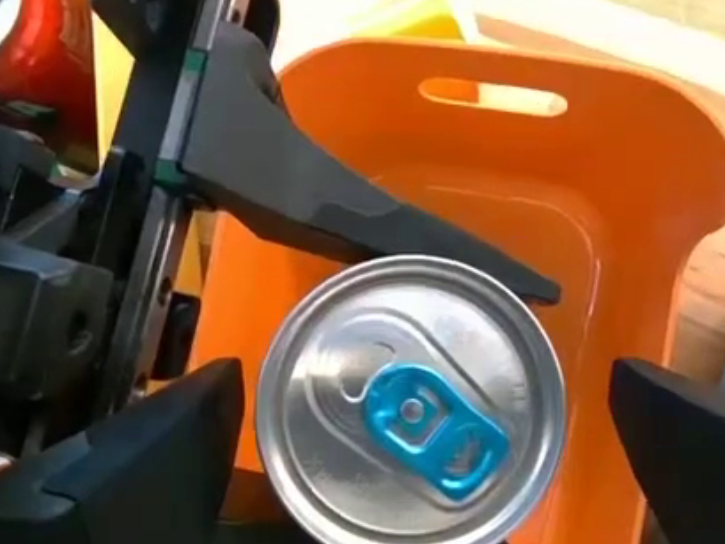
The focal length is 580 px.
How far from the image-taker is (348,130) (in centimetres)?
27.1

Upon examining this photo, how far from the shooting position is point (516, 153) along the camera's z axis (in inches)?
11.17

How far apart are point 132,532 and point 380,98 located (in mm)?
213

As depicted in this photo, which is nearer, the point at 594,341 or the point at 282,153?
the point at 282,153

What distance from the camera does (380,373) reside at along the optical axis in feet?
0.324

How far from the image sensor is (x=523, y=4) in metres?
0.329

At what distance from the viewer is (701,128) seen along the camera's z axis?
7.89 inches

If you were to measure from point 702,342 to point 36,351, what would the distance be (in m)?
0.312

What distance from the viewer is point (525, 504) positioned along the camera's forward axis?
0.097 metres

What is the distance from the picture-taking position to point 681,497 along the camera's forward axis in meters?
0.083

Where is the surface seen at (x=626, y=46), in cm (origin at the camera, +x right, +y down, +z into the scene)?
(14.8, -12.6, 31.7)

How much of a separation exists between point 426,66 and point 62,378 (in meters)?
0.174

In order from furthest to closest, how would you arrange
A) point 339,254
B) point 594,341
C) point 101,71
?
1. point 594,341
2. point 101,71
3. point 339,254

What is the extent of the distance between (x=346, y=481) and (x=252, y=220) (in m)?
0.055

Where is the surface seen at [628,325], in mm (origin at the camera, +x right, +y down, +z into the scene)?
(131, 26, 278)

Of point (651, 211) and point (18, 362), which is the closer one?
point (18, 362)

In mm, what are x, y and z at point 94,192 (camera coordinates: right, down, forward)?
(-50, -15, 110)

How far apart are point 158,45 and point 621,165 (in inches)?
8.25

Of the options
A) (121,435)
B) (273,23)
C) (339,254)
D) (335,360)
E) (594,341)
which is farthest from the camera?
(594,341)

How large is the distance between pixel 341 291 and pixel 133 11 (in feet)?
0.205

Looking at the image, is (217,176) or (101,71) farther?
(101,71)

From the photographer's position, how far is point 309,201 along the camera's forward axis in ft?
0.358

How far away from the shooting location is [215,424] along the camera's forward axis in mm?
92
